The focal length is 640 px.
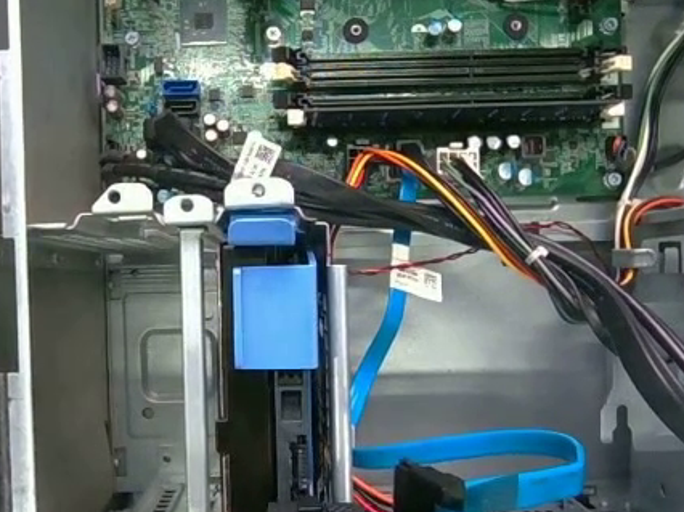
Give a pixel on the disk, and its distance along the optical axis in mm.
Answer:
[275,315], 158 mm

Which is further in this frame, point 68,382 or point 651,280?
point 651,280

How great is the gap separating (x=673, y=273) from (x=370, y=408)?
0.145 metres

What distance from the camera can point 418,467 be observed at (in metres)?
0.168

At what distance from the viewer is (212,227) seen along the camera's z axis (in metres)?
0.160

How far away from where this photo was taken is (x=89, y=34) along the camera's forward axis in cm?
27.5

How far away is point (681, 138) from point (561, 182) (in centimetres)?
6.7

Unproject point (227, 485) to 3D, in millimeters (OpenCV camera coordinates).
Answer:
(-30, 60, 161)

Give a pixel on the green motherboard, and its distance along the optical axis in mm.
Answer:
(403, 7), 309 mm

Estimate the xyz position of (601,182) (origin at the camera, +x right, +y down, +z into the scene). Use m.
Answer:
(0.121, -0.034, 0.314)

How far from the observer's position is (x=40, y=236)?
168 millimetres

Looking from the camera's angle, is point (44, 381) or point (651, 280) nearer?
point (44, 381)

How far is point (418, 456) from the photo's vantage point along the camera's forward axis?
20.1cm

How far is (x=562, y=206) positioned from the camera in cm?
32.0

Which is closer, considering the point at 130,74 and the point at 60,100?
the point at 60,100

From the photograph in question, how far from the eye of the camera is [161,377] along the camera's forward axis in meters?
0.303

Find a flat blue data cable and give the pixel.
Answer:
[487, 443]

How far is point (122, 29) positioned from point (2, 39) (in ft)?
0.530

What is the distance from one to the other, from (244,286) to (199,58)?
17.8cm

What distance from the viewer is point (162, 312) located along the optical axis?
305 mm
